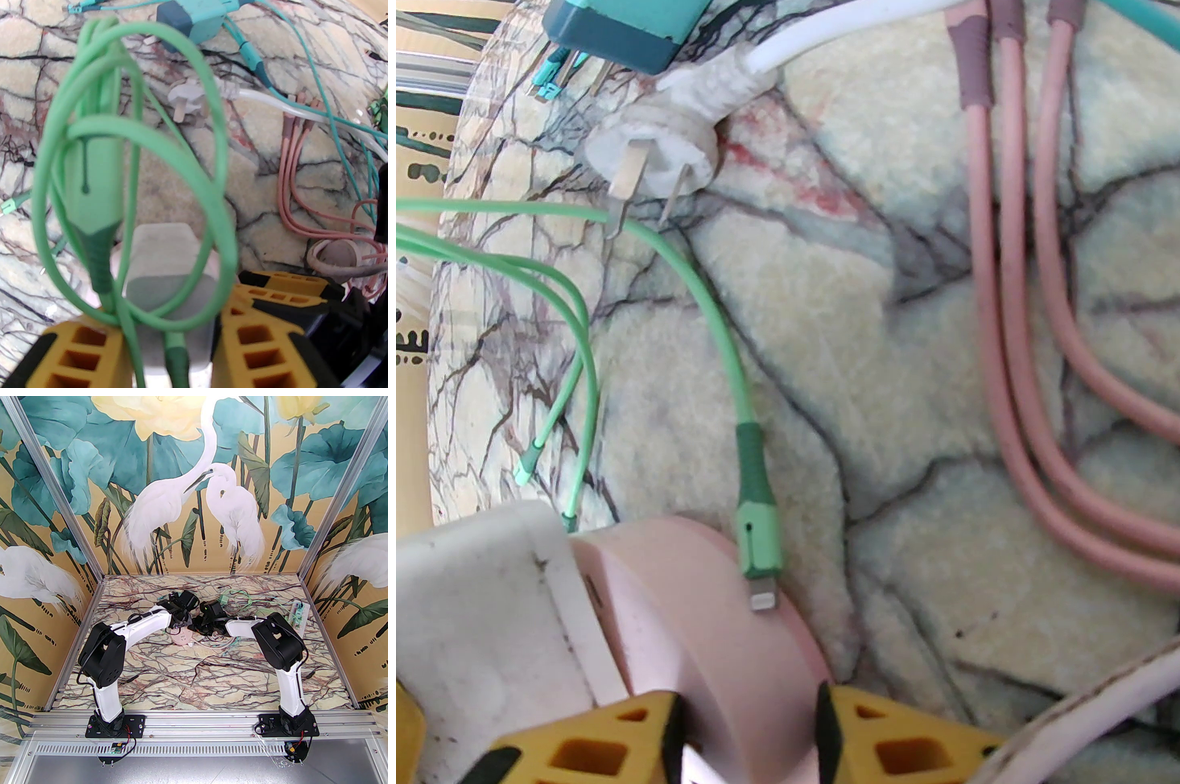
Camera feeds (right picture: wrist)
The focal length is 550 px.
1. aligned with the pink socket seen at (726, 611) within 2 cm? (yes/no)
Yes.
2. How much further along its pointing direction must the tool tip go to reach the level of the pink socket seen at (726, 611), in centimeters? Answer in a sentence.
The along-axis distance from the fingertips to the pink socket seen at (726, 611) works out to 1.0 cm.
